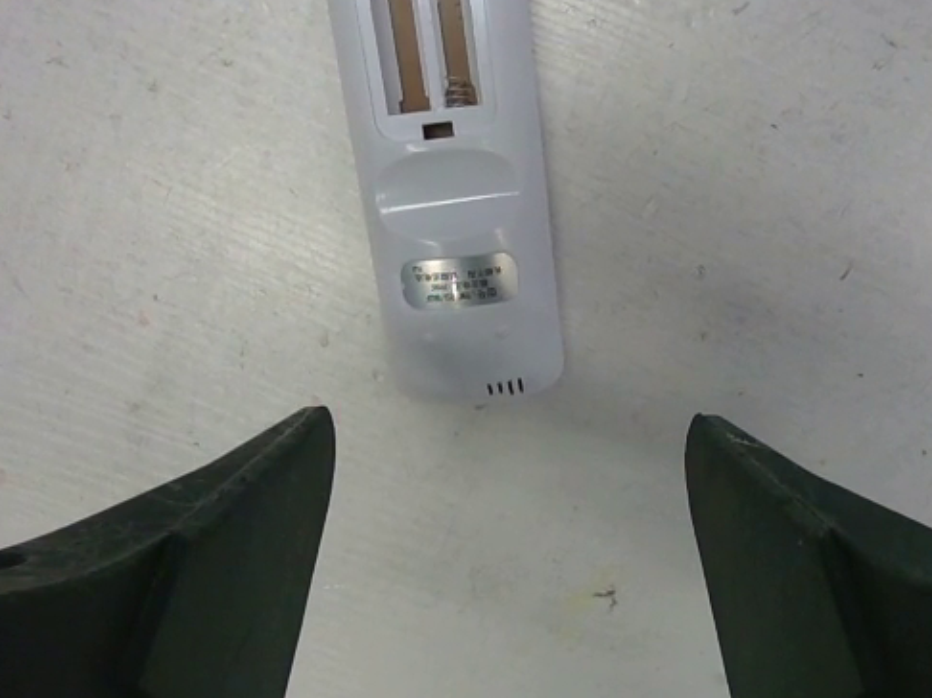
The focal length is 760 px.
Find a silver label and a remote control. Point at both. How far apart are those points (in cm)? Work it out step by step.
Silver label: at (459, 282), depth ≈ 17.7 cm
Remote control: at (451, 163), depth ≈ 17.2 cm
Difference across the image ≈ 2.7 cm
Depth difference = 17.7 - 17.2 = 0.5 cm
Total distance = √(difference across the image² + depth difference²) = √(2.7² + 0.5²) = 2.7 cm
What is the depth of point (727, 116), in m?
0.186
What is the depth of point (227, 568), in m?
0.095
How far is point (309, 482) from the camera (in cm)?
13.1
